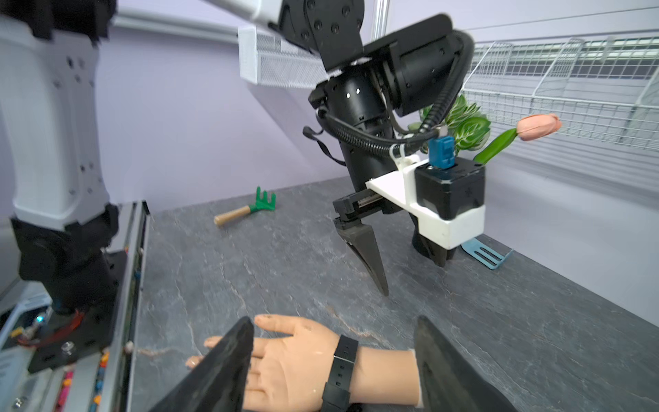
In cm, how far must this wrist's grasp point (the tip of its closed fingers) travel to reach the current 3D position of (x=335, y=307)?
29.7

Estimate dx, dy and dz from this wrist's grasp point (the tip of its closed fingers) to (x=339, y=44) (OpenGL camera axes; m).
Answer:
(0.006, 0.164, -0.084)

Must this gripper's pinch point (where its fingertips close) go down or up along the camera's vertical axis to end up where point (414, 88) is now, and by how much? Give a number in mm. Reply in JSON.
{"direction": "up", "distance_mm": 140}

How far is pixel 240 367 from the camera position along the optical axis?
0.08m

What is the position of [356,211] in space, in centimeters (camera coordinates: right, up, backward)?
(2.3, -0.9, -21.3)

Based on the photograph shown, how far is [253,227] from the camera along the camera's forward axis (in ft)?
1.78

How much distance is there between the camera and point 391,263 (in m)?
0.47

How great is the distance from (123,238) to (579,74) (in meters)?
0.92

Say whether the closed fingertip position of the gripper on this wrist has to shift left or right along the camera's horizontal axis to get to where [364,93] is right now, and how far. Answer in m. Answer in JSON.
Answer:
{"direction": "right", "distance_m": 0.029}

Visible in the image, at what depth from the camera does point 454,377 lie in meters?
0.07

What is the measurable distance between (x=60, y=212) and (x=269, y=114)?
0.50m

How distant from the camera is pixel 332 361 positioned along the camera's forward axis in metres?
0.24

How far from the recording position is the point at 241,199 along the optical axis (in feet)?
2.16

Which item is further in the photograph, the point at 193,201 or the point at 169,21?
the point at 193,201

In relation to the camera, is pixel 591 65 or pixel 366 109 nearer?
pixel 366 109

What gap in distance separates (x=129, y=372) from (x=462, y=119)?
542 mm

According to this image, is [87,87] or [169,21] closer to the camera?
[87,87]

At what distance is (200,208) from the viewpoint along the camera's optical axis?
59.8 cm

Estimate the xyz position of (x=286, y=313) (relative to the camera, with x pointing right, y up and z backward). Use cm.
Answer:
(-6.8, -16.1, -35.3)

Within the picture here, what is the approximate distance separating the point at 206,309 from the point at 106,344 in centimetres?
11.4

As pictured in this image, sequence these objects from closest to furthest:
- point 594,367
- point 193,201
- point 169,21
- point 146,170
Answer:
point 594,367, point 169,21, point 146,170, point 193,201

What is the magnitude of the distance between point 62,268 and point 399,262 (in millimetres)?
506

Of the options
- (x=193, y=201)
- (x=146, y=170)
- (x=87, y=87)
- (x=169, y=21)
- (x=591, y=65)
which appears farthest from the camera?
(x=193, y=201)

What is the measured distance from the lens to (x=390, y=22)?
74.9 centimetres

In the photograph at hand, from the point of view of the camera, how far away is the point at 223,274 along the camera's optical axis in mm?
413

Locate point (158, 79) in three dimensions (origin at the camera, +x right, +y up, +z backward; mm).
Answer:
(-386, 251, -513)

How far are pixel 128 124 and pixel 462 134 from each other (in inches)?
26.65
